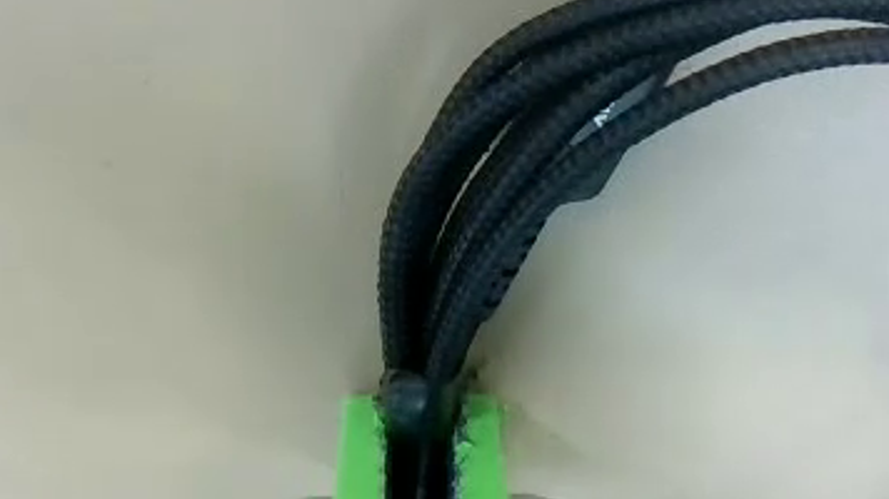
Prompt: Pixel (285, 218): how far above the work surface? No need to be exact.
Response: 0 cm

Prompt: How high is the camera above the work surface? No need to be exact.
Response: 13 cm

